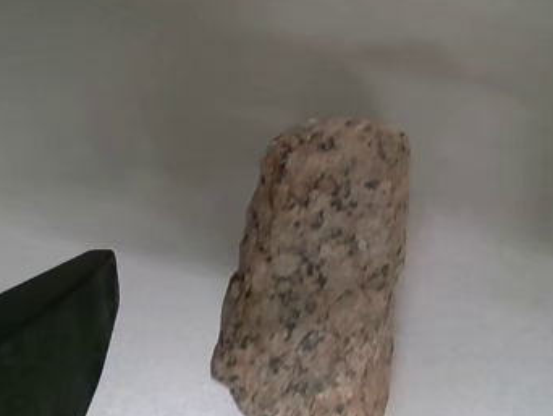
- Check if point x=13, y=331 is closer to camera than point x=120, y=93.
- yes
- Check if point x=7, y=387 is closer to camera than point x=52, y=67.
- yes
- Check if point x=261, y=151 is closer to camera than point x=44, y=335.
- no
